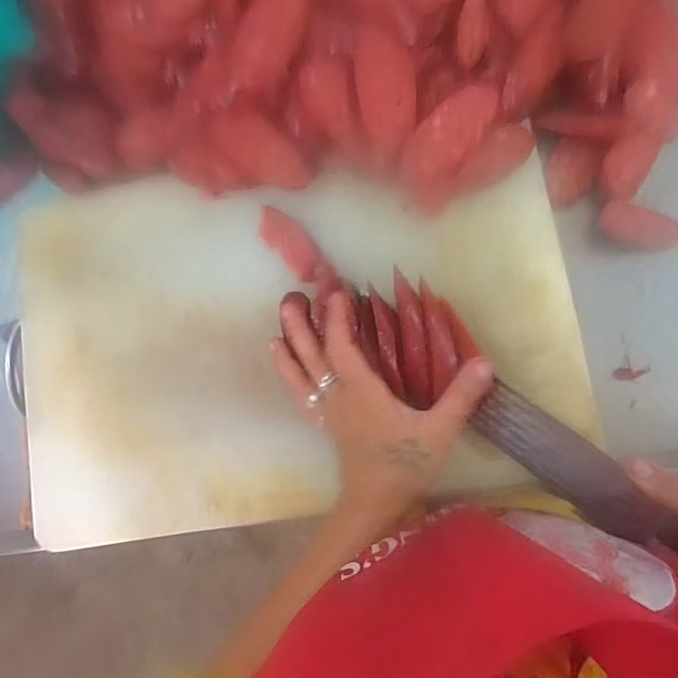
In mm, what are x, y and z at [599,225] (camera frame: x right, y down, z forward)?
(201, -87, 421)

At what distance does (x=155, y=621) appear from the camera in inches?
50.82

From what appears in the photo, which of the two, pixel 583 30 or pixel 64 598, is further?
pixel 64 598

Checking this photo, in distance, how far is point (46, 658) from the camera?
134.7 centimetres

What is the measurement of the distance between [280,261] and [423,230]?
11.6 centimetres

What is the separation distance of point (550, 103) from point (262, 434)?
1.105 ft

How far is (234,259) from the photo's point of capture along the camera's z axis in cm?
43.7

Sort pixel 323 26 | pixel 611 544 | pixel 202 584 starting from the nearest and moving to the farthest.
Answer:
pixel 611 544 < pixel 323 26 < pixel 202 584

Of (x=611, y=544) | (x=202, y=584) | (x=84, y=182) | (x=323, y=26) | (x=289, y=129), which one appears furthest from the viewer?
(x=202, y=584)

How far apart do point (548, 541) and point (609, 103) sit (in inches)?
12.71

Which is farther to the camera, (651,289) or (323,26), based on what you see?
(651,289)

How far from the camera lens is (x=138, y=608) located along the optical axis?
4.288 feet

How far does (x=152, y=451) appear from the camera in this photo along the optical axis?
42.2 centimetres

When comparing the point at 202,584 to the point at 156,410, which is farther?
the point at 202,584

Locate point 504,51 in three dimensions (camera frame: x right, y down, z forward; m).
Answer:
(0.120, -0.208, 0.399)

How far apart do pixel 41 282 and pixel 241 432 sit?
0.709ft

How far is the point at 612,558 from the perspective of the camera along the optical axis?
0.283m

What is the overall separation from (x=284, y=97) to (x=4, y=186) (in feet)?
0.974

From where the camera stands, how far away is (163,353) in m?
0.435

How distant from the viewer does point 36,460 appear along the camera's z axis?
0.439 metres

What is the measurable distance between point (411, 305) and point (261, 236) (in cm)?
14.6

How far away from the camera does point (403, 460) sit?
33.4cm

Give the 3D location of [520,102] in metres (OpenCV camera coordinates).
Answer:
(0.135, -0.176, 0.410)
